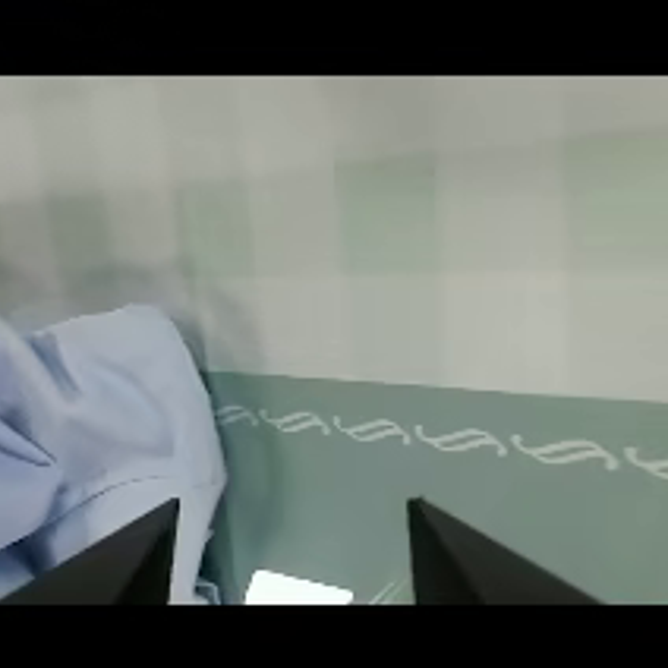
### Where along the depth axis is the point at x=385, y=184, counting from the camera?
about 0.252 m

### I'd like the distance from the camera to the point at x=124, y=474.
about 0.318 m

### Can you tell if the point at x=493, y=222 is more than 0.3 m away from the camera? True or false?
false

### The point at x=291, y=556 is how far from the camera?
about 0.302 m

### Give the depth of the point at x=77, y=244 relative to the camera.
about 0.334 m

